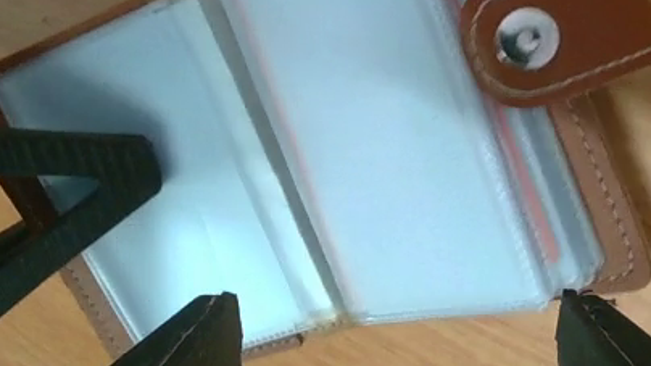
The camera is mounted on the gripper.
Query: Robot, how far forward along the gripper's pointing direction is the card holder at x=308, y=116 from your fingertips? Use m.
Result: 0.061 m
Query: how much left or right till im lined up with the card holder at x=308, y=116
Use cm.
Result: Left 2.1 cm
